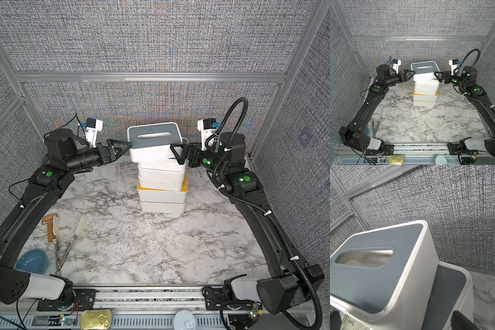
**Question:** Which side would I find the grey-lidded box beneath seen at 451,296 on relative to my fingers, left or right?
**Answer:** right

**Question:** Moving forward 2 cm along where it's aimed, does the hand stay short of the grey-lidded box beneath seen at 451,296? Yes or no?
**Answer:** yes

